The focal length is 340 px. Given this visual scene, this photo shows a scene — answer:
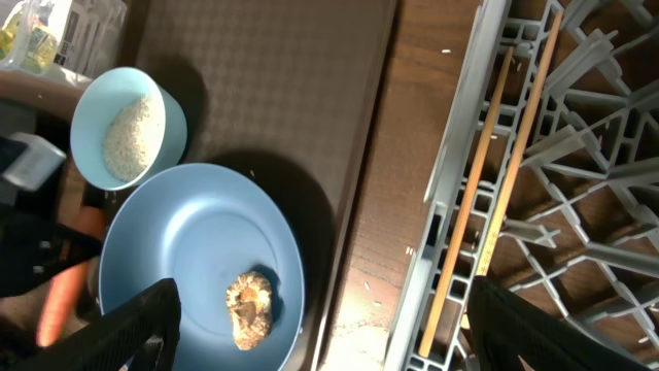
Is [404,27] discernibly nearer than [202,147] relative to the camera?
Yes

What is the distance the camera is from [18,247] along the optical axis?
26.3 cm

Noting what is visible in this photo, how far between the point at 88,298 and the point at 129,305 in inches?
14.61

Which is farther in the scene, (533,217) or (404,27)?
(404,27)

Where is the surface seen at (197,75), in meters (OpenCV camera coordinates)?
(-0.136, -0.114, 0.352)

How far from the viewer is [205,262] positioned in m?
0.325

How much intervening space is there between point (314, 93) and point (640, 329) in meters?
0.298

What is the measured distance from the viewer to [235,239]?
31.7cm

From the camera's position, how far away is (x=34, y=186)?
0.907 feet

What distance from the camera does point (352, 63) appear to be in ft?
0.990

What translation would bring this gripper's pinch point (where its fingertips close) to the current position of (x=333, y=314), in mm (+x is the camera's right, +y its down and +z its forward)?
(6, 79, 197)

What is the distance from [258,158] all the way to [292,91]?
71 mm

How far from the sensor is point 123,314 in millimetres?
75

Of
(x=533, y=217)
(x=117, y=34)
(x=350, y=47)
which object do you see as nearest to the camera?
(x=533, y=217)

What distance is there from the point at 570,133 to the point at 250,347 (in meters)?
0.276

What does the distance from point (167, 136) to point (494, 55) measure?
270mm

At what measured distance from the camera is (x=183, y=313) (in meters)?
0.326

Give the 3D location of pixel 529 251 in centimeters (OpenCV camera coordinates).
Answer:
(14.6, 4.9, 23.7)

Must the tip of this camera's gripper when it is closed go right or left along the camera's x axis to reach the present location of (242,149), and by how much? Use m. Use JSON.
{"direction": "left", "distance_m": 0.082}

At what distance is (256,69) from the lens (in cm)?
33.1

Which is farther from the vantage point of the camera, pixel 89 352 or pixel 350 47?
pixel 350 47

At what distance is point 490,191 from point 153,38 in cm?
38.0

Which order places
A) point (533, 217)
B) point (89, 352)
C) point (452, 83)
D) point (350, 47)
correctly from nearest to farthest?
point (89, 352), point (533, 217), point (452, 83), point (350, 47)

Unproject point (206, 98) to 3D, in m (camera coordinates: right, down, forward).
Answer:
(-0.124, -0.088, 0.345)

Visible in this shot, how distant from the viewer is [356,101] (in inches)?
11.71

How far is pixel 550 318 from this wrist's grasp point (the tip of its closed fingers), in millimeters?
54

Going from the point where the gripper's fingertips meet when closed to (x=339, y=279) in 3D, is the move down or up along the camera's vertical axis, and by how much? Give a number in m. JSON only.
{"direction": "down", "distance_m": 0.049}
